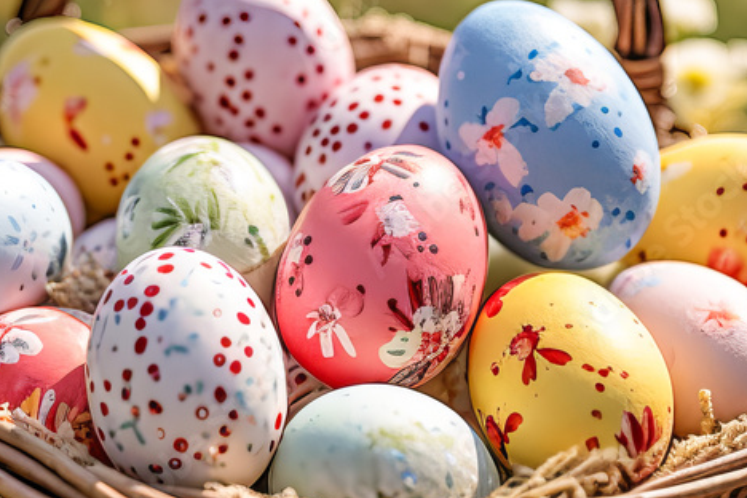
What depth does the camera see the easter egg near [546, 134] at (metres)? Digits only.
0.346

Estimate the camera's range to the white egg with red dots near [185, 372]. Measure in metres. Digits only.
0.303

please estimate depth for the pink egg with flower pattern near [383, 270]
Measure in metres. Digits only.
0.325

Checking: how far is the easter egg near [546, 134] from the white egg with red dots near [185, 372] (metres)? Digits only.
0.103

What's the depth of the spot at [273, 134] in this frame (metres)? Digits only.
0.403

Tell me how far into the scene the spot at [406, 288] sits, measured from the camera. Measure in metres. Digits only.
0.326

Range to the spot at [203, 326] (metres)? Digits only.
0.307

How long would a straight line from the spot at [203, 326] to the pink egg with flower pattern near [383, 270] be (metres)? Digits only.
0.043

